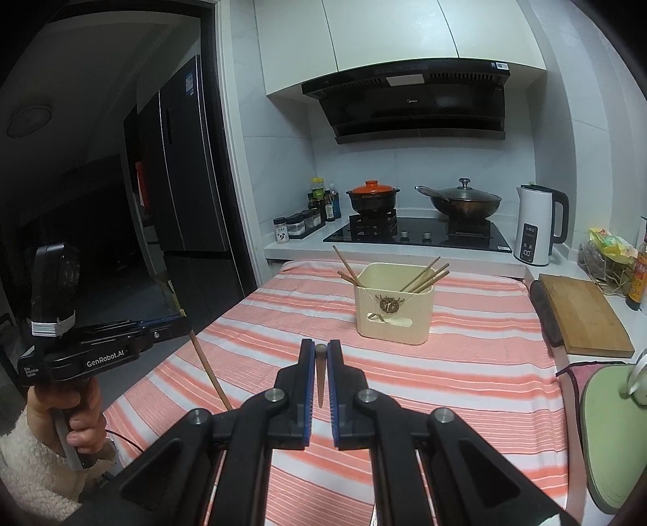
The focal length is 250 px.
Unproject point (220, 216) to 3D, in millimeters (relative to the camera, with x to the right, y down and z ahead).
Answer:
(-446, -286, 1043)

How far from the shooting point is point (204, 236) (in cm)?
117.7

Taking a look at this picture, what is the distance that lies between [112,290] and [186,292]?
3350mm

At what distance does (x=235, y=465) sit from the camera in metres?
0.047

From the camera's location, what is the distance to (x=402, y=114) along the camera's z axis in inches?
35.94

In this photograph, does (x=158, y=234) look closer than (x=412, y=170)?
No

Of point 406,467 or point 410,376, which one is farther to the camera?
point 410,376

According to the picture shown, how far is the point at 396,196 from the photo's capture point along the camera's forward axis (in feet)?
4.123

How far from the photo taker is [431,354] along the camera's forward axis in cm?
44.3

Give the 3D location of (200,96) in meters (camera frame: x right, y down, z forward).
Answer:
(-0.537, -0.825, 0.799)

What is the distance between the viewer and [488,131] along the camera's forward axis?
0.823 metres

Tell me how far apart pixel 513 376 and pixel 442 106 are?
1070 millimetres

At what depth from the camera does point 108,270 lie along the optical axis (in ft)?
11.838

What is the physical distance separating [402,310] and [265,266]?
75.8 cm

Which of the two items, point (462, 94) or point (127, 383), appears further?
point (127, 383)

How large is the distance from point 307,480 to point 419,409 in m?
0.206

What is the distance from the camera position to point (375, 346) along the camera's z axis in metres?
0.500
